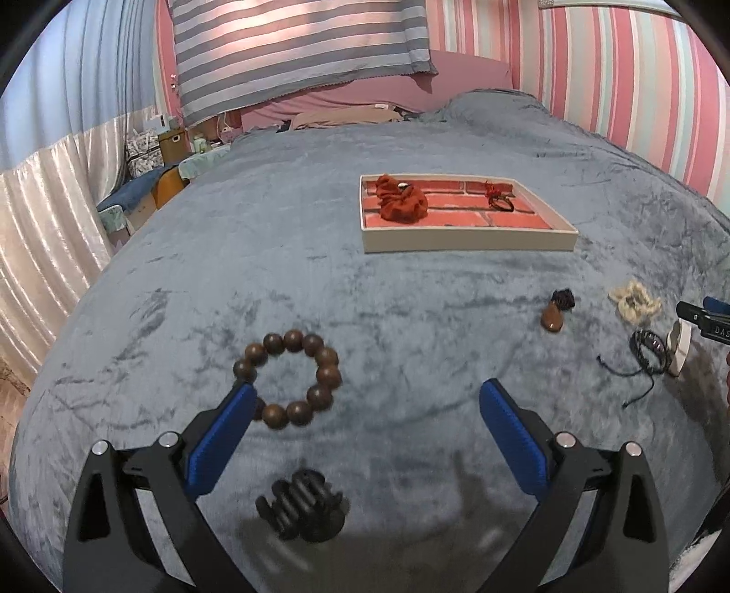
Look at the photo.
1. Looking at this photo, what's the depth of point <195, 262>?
approx. 37 cm
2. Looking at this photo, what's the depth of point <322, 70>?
approx. 135 cm
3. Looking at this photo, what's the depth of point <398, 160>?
approx. 70 cm
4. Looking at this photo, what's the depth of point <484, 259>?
approx. 33 cm
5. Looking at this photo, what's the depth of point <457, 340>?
approx. 24 cm
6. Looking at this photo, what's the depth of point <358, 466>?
approx. 17 cm
